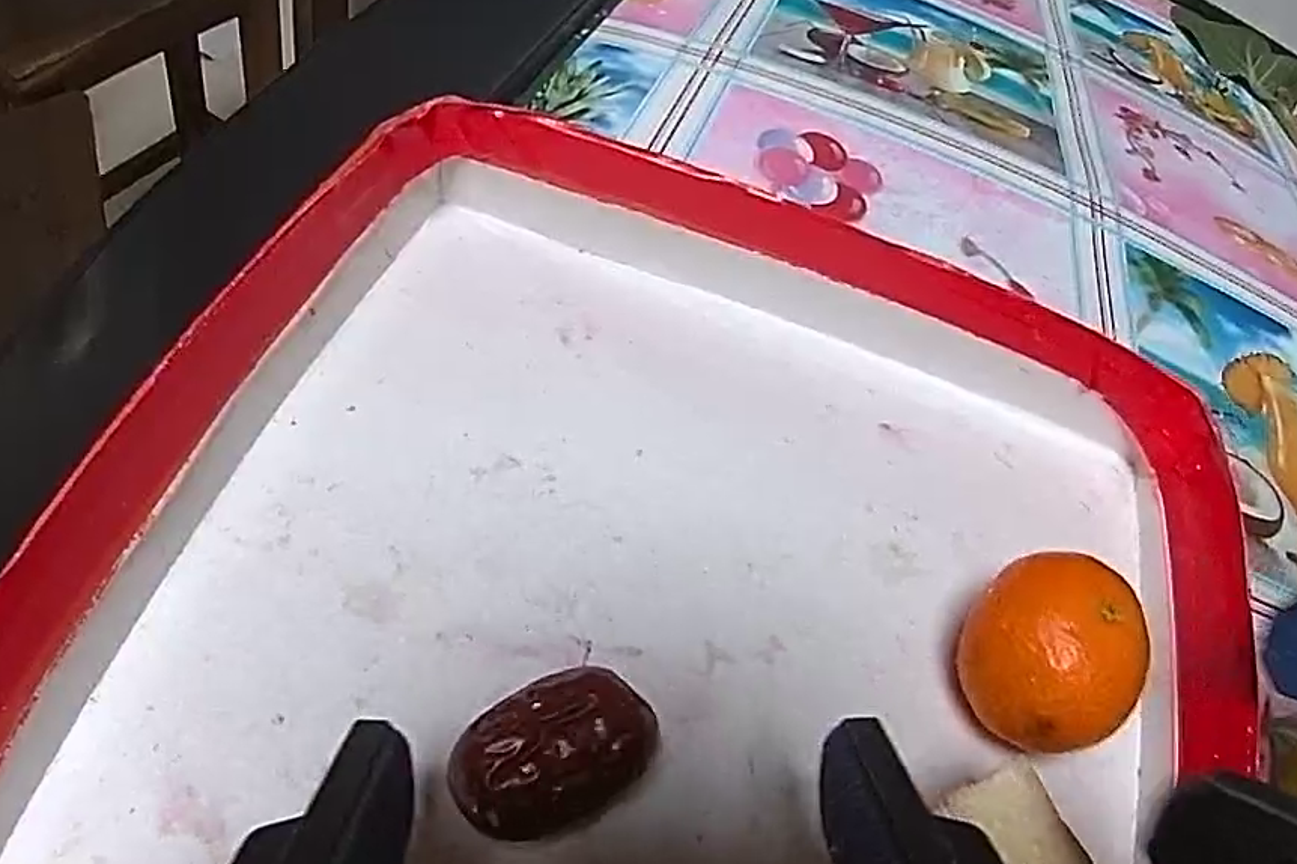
If a laser pointer's dot moved from the wrinkled dark red date to the orange at x=1049, y=658 on a screen displaying this picture, would it travel right or left?
(A) right
(B) left
A

If the wrinkled dark red date and the orange at x=1049, y=658 were packed into a tray keeping their left-to-right order from the photo, which end would the wrinkled dark red date go in, right or left?
(A) left
(B) right
A

